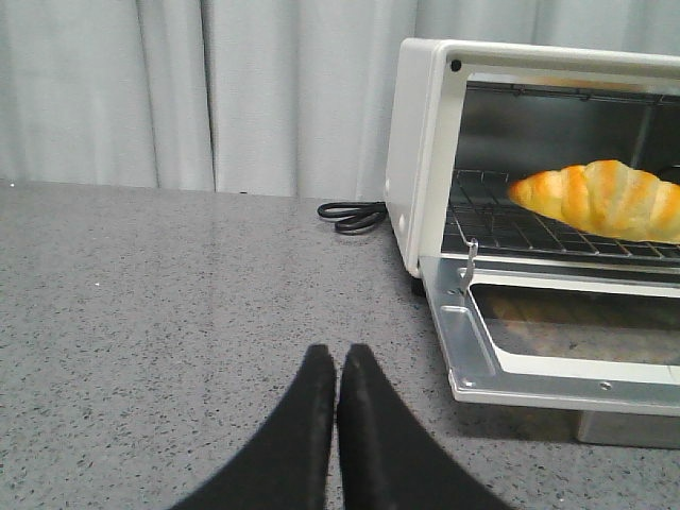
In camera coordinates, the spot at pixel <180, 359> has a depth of 13.5 inches.
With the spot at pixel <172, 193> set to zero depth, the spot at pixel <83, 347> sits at -12.4 inches.
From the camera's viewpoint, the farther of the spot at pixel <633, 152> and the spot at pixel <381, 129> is the spot at pixel <381, 129>.
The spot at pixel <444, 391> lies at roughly 12.9 inches from the camera.
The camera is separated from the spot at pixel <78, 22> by 24.1 inches.
